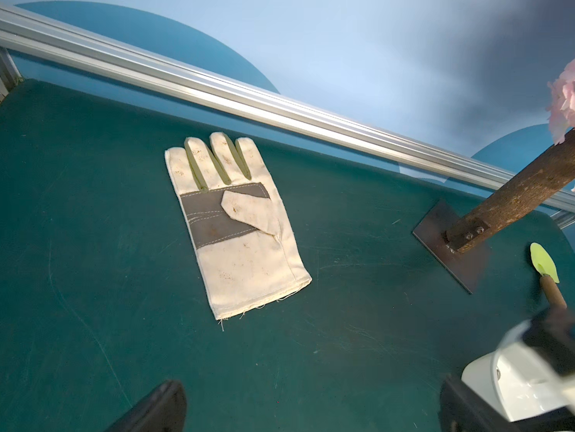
**Question:** What distance is the glove at 252,271 from the robot's fingertips, in centimeters? Reply in plain English.
**Answer:** roughly 23 centimetres

